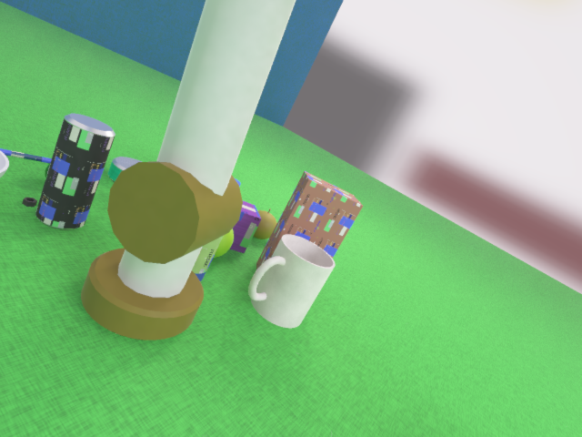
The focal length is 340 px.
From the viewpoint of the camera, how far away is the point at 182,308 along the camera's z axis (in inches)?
13.25

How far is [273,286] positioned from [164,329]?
155 millimetres

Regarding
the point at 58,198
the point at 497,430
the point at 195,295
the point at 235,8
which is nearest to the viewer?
the point at 235,8

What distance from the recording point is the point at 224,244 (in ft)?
1.652

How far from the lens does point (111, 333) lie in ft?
1.028

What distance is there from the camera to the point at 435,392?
488 millimetres

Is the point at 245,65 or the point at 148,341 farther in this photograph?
the point at 148,341

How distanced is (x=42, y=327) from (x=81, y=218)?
172 millimetres

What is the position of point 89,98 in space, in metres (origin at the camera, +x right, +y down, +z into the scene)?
(-0.634, -0.377, 1.070)

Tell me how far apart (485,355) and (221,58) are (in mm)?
761

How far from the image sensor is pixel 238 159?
133.3 centimetres

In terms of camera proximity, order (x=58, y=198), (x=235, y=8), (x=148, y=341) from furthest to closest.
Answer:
1. (x=58, y=198)
2. (x=148, y=341)
3. (x=235, y=8)

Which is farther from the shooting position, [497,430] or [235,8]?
[497,430]

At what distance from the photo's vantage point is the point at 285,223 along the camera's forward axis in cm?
50.4

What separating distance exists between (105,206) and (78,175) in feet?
0.445

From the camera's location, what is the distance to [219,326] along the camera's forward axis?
1.294 feet

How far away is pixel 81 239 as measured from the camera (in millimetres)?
416

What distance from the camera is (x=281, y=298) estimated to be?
1.445 ft

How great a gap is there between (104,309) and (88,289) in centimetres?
2.7

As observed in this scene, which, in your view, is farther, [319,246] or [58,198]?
[319,246]

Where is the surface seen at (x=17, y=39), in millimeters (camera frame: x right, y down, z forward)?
(-1113, -728, 1385)

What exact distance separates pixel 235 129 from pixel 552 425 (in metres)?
0.702

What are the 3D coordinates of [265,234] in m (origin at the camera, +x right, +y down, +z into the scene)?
(-0.049, 0.031, 0.670)
